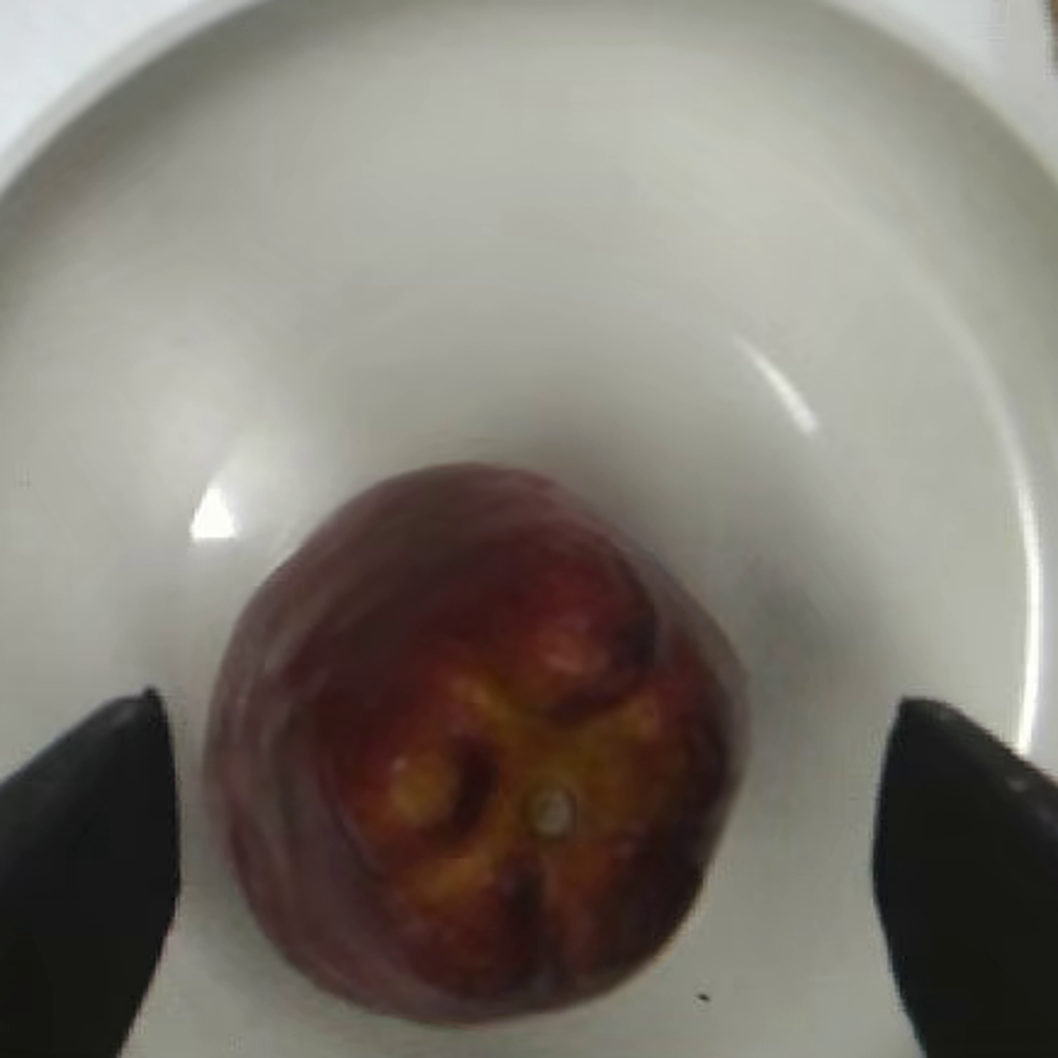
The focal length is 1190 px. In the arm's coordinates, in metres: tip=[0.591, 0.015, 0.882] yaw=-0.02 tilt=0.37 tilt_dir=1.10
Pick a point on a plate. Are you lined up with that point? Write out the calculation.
Plate: at (935, 312)
Where the gripper would land: (434, 648)
Gap right in the image: about 0.090 m
Gap up in the image: about 0.060 m
Image right, in the arm's axes = (cos(yaw), sin(yaw)) = (cos(-0.02), sin(-0.02)) = (1.000, -0.020)
Image up, in the arm's axes = (-sin(yaw), cos(yaw)) = (0.020, 1.000)
Move = gap right * image right + gap up * image up = 0.090 * (1.000, -0.020) + 0.060 * (0.020, 1.000) = (0.091, 0.058) m
Target = tip + move = (0.591, 0.015) + (0.091, 0.058) = (0.682, 0.073) m
Distance to move = sqrt(0.091^2 + 0.058^2) = 0.108 m
Lined up (within 0.02 m)? 0.108 >= 0.02, so no
